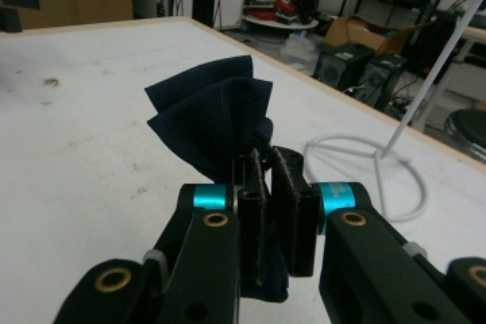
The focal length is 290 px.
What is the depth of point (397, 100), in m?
1.957
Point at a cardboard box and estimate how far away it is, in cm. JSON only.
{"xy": [353, 30], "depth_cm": 234.7}
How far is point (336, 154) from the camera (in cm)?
34.6
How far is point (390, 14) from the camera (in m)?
2.643
